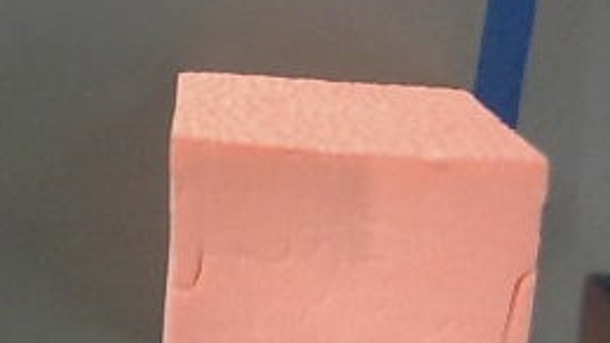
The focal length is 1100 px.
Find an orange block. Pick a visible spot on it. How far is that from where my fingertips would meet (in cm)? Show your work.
Where the fingertips would meet: at (246, 308), depth: about 15.9 cm
Orange block: at (353, 245), depth: about 17.0 cm
Ahead = object depth - fingertip depth = 17.0 - 15.9 = 1.1 cm
Right of the fingertips: about 1.7 cm
Down from the fingertips: about -0.7 cm
Straight-line distance = sqrt(ahead^2 + right^2 + down^2) = sqrt(1.1^2 + 1.7^2 + (-0.7)^2) = 2.1 cm
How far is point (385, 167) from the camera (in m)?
0.168
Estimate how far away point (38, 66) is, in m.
0.229
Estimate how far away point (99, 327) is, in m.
0.236
